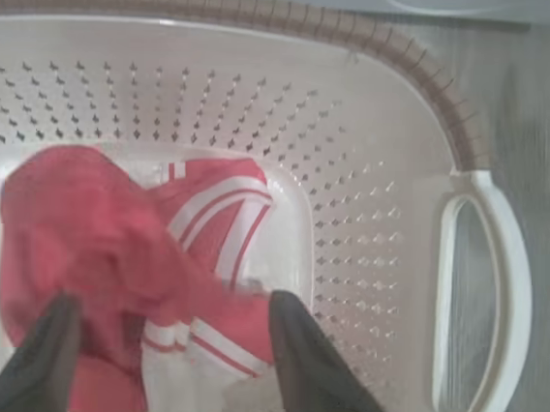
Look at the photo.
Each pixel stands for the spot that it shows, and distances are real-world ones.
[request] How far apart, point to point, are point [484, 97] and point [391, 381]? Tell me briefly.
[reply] roughly 283 mm
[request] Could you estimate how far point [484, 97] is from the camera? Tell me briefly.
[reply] The depth is 428 mm.
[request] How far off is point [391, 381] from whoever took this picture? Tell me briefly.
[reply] The camera is 228 mm from point [391, 381].
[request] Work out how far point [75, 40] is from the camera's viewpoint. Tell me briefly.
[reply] Around 229 mm.
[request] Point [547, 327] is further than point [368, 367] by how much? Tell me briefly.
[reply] My estimate is 174 mm.
